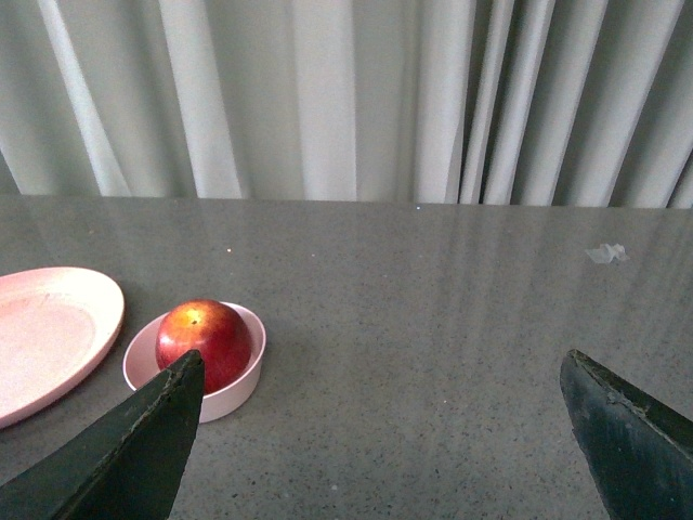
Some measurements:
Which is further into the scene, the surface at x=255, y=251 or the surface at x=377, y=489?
the surface at x=255, y=251
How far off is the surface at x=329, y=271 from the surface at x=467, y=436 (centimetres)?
26.8 centimetres
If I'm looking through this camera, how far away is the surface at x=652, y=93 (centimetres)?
61.4 centimetres
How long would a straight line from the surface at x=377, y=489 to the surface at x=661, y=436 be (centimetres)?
27.7 centimetres
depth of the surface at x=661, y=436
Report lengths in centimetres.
7.1 centimetres
